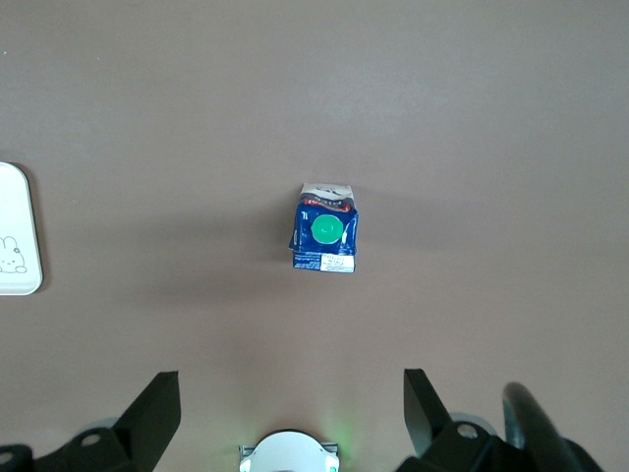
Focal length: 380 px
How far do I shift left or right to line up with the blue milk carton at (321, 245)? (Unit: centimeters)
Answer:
right by 1.9 cm
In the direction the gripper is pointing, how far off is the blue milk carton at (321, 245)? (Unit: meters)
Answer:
0.263 m
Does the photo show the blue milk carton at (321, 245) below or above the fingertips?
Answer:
above
